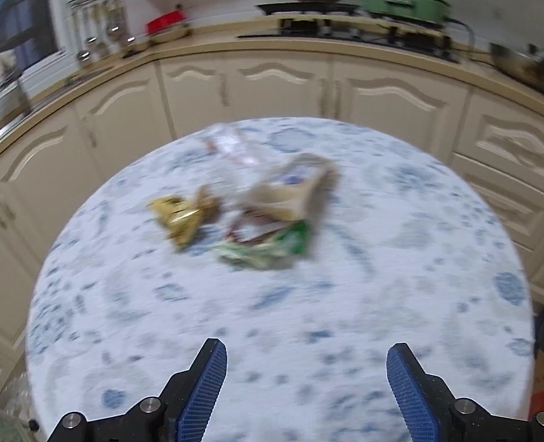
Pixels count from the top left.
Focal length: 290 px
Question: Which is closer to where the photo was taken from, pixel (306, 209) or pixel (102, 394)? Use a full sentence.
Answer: Of pixel (306, 209) and pixel (102, 394), the one in front from the camera's view is pixel (102, 394).

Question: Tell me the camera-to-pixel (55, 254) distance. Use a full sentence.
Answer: Relative to the camera, pixel (55, 254) sits at a depth of 33.7 cm.

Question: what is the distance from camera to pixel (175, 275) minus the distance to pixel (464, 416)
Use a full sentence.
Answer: In this image, pixel (175, 275) is behind pixel (464, 416) by roughly 23.7 cm.

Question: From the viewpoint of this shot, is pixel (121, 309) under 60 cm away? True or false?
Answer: True.

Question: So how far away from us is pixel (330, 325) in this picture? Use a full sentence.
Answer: From the lens, pixel (330, 325) is about 23.5 cm away.

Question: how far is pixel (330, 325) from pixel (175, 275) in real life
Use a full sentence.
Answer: The distance from pixel (175, 275) to pixel (330, 325) is 16.3 cm.

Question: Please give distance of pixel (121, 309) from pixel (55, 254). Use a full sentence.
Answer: The Euclidean distance from pixel (121, 309) to pixel (55, 254) measures 17.9 cm.

